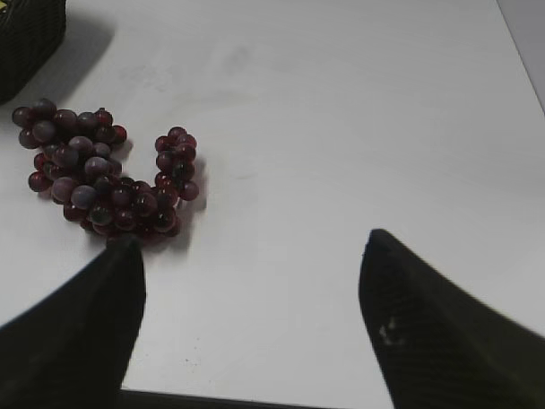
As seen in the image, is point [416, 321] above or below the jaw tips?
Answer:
Below.
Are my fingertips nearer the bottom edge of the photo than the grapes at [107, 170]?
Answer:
Yes.
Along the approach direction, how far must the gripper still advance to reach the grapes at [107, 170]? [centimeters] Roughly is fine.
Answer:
Around 22 cm.
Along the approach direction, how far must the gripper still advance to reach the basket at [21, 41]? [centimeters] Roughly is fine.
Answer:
Around 33 cm.
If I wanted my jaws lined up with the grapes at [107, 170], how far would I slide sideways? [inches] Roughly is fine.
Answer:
Left 4 in.
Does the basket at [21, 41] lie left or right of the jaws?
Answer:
Left.
